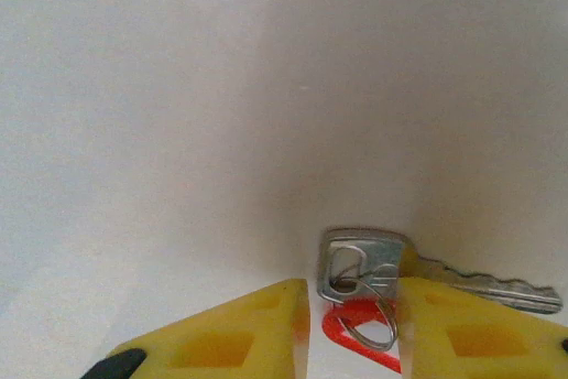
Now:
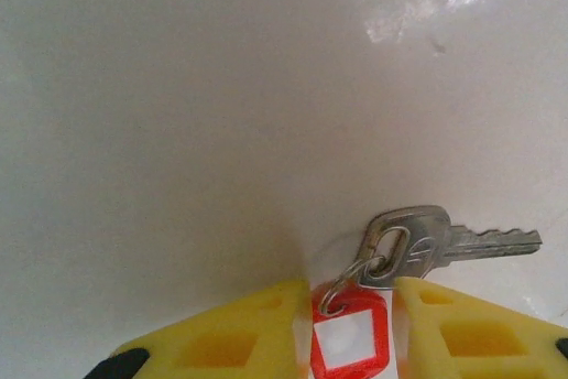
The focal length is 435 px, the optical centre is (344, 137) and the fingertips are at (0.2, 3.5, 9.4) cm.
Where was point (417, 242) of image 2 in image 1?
[379, 267]
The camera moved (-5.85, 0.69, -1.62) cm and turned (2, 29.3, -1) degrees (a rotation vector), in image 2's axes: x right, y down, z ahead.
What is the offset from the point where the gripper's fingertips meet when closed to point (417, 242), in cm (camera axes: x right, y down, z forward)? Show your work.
In image 1: (379, 267)
Lens distortion: small
Without the rotation = (379, 267) rotated by (-2, -29.3, 1) degrees = (140, 296)
Disparity in x = 140 - 417 = -277 px
Pixels from centre = 140 - 344 = -204 px
Depth = (focal length * move right - pixels from centre * move ahead) / disparity = (435 * (-5.85) - (-204) * (-1.62)) / (-277) = (-2544.75 - 330.48) / (-277) = -2875.23 / (-277) = 10.4 cm
Right of the camera = (x - centre x) * depth / focal length = (417 - 344) * 10.4 / 435 = 1.7 cm
Down from the camera = (y - centre y) * depth / focal length = (242 - 137) * 10.4 / 435 = 2.5 cm
From the fingertips = (right, down, depth) - fingertips = (1.7, 2.5, 10.4) - (0.2, 3.5, 9.4) = (1.5, -1.0, 1.0) cm
Is that point where the fingertips would close? maybe
